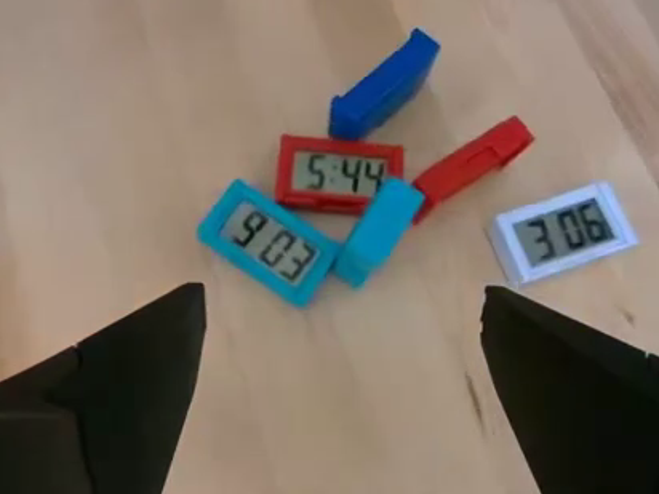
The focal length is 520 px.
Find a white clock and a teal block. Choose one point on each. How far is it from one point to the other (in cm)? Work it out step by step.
White clock: at (562, 232), depth ≈ 25.3 cm
Teal block: at (381, 231), depth ≈ 20.4 cm
Gap across the image ≈ 9.7 cm
Depth gap = 25.3 − 20.4 = 4.9 cm
Distance = √(gap across the image² + depth gap²) = √(9.7² + 4.9²) = 10.9 cm
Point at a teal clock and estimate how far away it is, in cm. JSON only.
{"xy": [267, 243], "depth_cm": 24.6}
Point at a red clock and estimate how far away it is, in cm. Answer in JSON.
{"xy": [338, 176], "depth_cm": 25.7}
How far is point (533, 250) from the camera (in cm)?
25.1
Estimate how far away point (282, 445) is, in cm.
23.2
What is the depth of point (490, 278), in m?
0.258
